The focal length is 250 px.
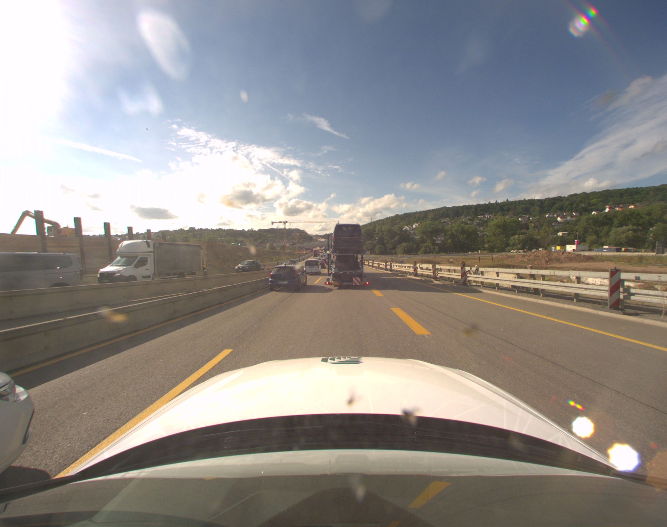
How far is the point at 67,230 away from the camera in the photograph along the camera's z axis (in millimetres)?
49446

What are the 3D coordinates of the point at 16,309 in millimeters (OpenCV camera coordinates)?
(-9082, 1336, 7056)

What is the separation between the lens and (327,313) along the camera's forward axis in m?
7.47

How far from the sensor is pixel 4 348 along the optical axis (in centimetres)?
356

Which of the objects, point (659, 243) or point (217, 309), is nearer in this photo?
point (217, 309)

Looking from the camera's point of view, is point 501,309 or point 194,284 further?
point 194,284

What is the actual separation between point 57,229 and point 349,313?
2760 inches

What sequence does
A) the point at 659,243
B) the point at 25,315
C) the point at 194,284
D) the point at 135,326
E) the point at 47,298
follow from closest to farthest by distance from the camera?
the point at 135,326 < the point at 25,315 < the point at 47,298 < the point at 194,284 < the point at 659,243

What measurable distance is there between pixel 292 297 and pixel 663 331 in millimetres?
10830

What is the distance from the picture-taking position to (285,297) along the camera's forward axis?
1128 centimetres

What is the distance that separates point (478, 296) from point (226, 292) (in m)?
10.5

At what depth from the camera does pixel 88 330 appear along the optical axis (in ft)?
15.5

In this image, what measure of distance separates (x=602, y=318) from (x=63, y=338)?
11.8 meters

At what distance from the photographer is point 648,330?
209 inches

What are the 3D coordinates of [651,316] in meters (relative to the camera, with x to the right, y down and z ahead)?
(7.84, 1.34, 6.23)

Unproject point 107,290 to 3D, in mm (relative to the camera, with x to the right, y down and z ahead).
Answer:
(-8659, 1045, 9381)

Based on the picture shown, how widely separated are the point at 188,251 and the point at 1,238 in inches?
487

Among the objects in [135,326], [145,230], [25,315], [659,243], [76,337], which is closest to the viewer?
[76,337]

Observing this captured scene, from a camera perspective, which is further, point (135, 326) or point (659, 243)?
point (659, 243)

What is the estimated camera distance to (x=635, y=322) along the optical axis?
6076 mm

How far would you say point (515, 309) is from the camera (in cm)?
776

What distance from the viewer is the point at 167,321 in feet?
21.6

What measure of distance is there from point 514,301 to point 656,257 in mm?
90541
